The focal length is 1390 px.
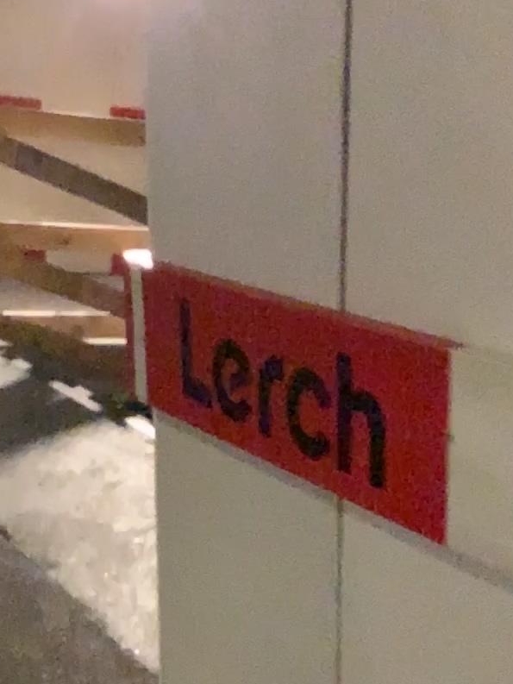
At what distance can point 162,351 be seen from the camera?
1.37 meters

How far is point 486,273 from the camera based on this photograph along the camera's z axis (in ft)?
3.05

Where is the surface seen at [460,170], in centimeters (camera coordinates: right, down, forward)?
(14, -12, 99)

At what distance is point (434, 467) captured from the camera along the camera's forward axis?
103cm

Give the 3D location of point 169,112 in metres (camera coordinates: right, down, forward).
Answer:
(-0.08, -0.22, 1.33)

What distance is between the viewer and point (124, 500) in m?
3.98

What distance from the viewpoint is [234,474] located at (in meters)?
1.29

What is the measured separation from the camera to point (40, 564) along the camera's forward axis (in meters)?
3.52

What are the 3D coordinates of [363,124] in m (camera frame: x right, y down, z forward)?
(0.08, -0.16, 1.06)

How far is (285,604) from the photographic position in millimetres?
1249

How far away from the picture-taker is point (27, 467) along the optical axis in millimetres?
4264

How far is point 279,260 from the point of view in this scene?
1190mm
